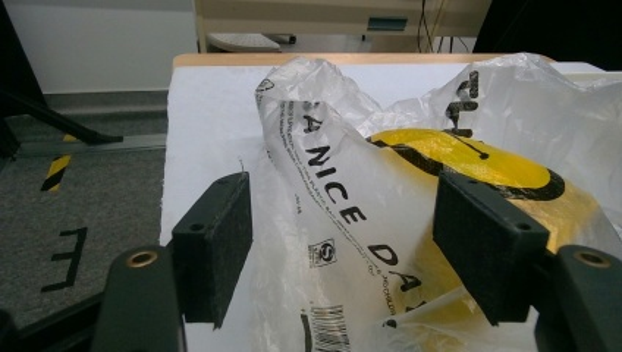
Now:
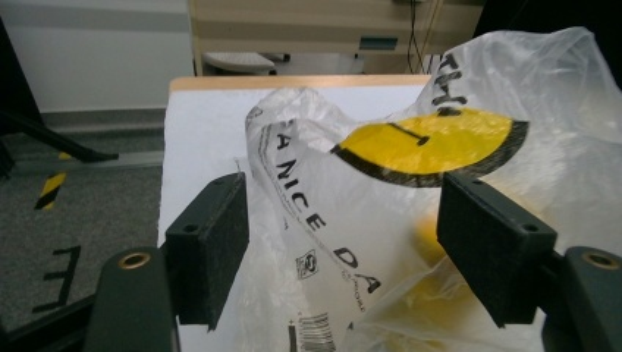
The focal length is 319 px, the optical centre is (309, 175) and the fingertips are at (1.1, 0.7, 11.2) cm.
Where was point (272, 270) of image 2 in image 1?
[283, 255]
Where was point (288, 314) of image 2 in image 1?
[300, 302]
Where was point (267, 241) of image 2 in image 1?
[278, 223]
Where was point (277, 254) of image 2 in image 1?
[289, 238]
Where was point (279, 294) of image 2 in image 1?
[291, 280]
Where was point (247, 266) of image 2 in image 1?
[258, 247]
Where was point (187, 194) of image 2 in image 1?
[190, 173]
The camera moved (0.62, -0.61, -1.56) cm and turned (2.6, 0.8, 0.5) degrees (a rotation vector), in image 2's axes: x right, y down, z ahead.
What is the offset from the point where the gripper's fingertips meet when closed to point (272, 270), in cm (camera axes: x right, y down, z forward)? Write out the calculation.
In image 1: (283, 255)
Lens distortion: small
Corrected for the turn = (283, 255) rotated by (-2.6, -0.8, -0.5) degrees = (279, 271)
Parallax in x = 279 - 272 = 7 px, too small to triangulate
Estimated depth ≈ 22.4 cm
Right of the camera = (x - centre x) × depth / focal length = (272 - 309) × 22.4 / 319 = -2.6 cm
Down from the camera = (y - centre y) × depth / focal length = (270 - 175) × 22.4 / 319 = 6.7 cm
Offset = (right, down, depth) - fingertips = (-2.6, 6.7, 22.4) - (1.1, 0.7, 11.2) = (-3.7, 6.0, 11.2) cm
Between the fingers? no
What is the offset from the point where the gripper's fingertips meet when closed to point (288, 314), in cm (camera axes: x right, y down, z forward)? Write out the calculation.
In image 1: (300, 302)
Lens distortion: small
Corrected for the turn = (300, 302) rotated by (-2.6, -0.8, -0.5) degrees = (297, 319)
Parallax in x = 297 - 288 = 9 px, too small to triangulate
Estimated depth ≈ 20.3 cm
Right of the camera = (x - centre x) × depth / focal length = (288 - 309) × 20.3 / 319 = -1.3 cm
Down from the camera = (y - centre y) × depth / focal length = (314 - 175) × 20.3 / 319 = 8.8 cm
Offset = (right, down, depth) - fingertips = (-1.3, 8.8, 20.3) - (1.1, 0.7, 11.2) = (-2.4, 8.1, 9.1) cm
Between the fingers? no
